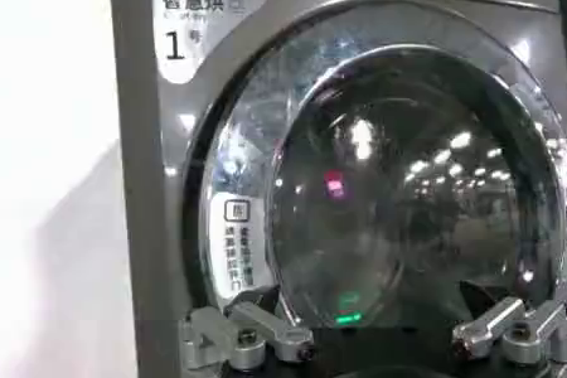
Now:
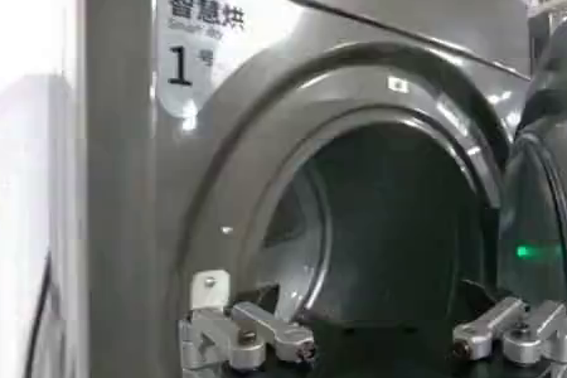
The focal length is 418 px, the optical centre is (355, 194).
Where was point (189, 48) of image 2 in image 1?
[181, 31]
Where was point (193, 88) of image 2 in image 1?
[186, 60]
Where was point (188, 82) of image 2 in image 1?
[181, 56]
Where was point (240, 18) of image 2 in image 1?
[219, 2]
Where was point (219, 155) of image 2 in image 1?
[213, 108]
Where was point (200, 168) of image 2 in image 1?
[198, 119]
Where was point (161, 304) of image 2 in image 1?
[175, 222]
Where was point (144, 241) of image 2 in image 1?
[159, 176]
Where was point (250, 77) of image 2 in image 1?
[234, 45]
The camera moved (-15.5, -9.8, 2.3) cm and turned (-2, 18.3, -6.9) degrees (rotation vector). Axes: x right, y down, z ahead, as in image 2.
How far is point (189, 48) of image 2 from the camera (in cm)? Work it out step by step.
Match in image 1: (181, 31)
Lens distortion: small
Without the rotation = (181, 31) rotated by (2, -18.3, 6.9) degrees = (18, -57)
Shift in x = 18 - 189 = -171 px
Pixels from centre = 18 - 355 = -337 px
Depth = (focal length * move right - pixels from centre * move ahead) / shift = (418 * (-15.5) - (-337) * 2.3) / (-171) = (-6479 - (-775.1)) / (-171) = -5703.9 / (-171) = 33.4 cm
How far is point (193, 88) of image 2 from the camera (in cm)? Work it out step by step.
Match in image 1: (186, 60)
Lens distortion: small
Without the rotation = (186, 60) rotated by (2, -18.3, 6.9) degrees = (21, -19)
Shift in x = 21 - 193 = -172 px
Pixels from centre = 21 - 355 = -334 px
Depth = (focal length * move right - pixels from centre * move ahead) / shift = (418 * (-15.5) - (-334) * 2.3) / (-172) = (-6479 - (-768.2)) / (-172) = -5710.8 / (-172) = 33.2 cm
